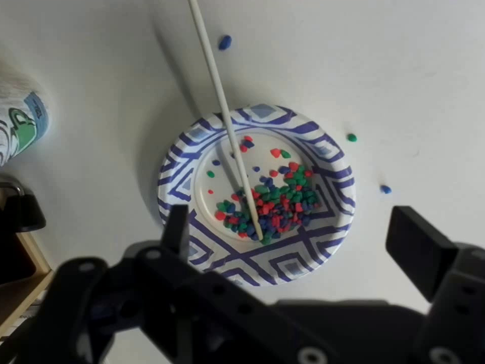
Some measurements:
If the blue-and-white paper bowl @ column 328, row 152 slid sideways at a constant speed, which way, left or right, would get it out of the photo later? left
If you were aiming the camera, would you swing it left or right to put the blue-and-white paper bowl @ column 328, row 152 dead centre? right
